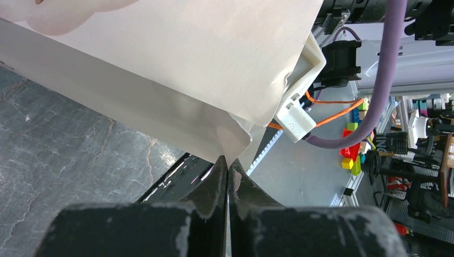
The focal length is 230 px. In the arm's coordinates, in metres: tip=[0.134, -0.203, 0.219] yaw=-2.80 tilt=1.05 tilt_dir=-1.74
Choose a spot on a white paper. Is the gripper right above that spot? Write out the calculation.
White paper: pixel (187, 64)
Going straight down, the gripper lands at: (127, 140)
Error right in the picture: about -0.039 m, after correcting for the viewing angle (in raw pixels, the point is right of the landing spot)
Error up in the picture: about 0.051 m
Picture right, in the arm's axes = (cos(yaw), sin(yaw)) = (cos(-2.80), sin(-2.80)) = (-0.942, -0.335)
Picture up, in the arm's axes = (-sin(yaw), cos(yaw)) = (0.335, -0.942)
Move = error right * picture right + error up * picture up = -0.039 * (-0.942, -0.335) + 0.051 * (0.335, -0.942) = (0.054, -0.035) m
Goal = tip + move = (0.134, -0.203) + (0.054, -0.035) = (0.188, -0.238) m
Distance to move = sqrt(0.054^2 + (-0.035)^2) = 0.064 m
Lined up (within 0.02 m)? 0.064 >= 0.02, so no
